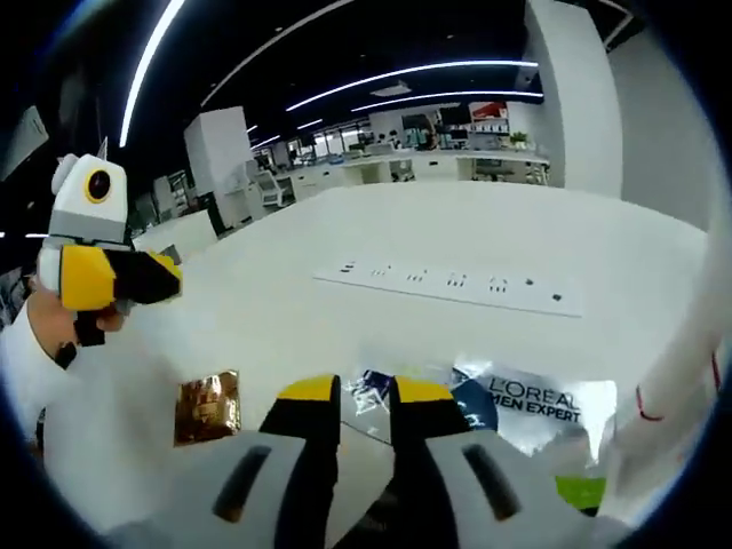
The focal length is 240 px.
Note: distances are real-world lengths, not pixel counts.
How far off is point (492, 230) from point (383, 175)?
285.7 centimetres

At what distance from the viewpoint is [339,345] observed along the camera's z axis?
17.6 centimetres

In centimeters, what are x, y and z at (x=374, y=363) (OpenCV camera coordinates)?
(0.6, 6.3, 15.6)

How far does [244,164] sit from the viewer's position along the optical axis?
3107 millimetres

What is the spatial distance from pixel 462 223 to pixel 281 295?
28.0 cm

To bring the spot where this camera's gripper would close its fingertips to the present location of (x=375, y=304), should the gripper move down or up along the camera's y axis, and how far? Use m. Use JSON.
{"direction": "up", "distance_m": 0.026}

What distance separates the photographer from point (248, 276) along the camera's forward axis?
31.8 centimetres

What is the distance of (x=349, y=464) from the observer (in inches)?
3.72

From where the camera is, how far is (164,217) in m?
3.65

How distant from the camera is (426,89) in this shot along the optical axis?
12.304 feet

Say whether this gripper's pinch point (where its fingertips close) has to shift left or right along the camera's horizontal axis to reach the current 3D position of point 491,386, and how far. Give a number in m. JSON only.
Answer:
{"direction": "right", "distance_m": 0.062}

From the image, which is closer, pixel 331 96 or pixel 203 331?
pixel 203 331

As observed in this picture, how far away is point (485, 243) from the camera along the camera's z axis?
278 mm

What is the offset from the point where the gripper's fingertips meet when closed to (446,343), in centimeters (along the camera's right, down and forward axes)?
(4.6, -0.4, 3.1)

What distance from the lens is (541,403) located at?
9.3cm

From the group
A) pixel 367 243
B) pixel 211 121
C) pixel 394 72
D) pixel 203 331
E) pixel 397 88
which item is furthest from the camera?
pixel 397 88

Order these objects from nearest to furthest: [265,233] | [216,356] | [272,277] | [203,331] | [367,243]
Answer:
[216,356] < [203,331] < [272,277] < [367,243] < [265,233]

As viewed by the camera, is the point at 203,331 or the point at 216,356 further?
the point at 203,331

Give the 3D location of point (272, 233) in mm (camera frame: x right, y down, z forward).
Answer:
(-196, -80, 482)

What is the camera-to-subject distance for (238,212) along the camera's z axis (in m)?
3.54

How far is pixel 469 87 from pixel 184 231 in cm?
523.2

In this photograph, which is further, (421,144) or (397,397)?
(421,144)

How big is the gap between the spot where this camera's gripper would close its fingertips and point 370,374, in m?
0.03

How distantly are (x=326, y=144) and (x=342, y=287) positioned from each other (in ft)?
16.69

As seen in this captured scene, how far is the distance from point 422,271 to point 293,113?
5.45 m

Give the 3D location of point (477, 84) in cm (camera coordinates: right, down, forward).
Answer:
(224.5, -374.7, 332.1)

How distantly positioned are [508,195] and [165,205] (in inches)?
221.37
